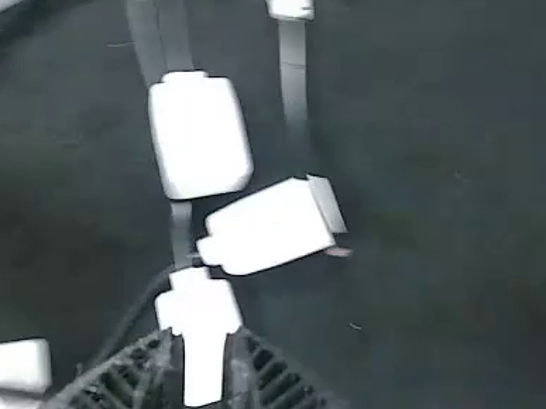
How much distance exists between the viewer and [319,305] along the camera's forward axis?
0.28 metres

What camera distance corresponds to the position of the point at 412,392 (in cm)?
28.1

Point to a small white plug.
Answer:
(198, 329)

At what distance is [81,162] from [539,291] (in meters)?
0.21

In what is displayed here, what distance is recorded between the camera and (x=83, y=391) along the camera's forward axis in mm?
103

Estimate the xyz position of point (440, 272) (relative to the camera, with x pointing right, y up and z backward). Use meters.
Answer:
(0.074, -0.030, -0.286)

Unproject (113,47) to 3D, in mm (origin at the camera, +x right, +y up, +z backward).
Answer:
(-74, 72, -297)

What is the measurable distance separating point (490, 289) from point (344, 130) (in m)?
0.10

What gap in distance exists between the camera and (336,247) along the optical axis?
28.7 cm

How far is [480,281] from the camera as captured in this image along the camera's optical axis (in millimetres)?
286

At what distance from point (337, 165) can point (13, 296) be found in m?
0.16

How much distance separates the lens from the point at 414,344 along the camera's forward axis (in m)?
0.28

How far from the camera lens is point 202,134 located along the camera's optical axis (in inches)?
10.79

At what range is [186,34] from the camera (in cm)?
29.7

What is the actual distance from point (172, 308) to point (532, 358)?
158mm
